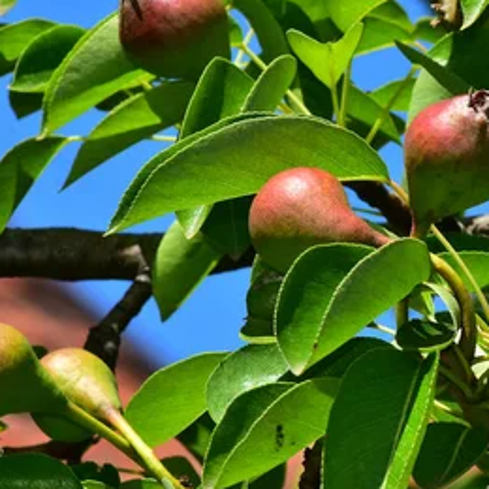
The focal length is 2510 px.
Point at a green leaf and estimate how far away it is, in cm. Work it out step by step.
Position in the image: (241, 164)
Endpoints: (126, 189), (362, 140)
Apparent span = sqrt((362 - 126)^2 + (189 - 140)^2) = 241 px
True span ≈ 6.2 cm
Depth = focal length * true span / apparent span = 2510 * 6.2 / 241 = 64.6 cm
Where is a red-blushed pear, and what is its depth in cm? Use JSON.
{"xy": [457, 157], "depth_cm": 64.5}
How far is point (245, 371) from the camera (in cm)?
67.5
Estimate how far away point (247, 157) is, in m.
0.647
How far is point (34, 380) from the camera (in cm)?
71.7
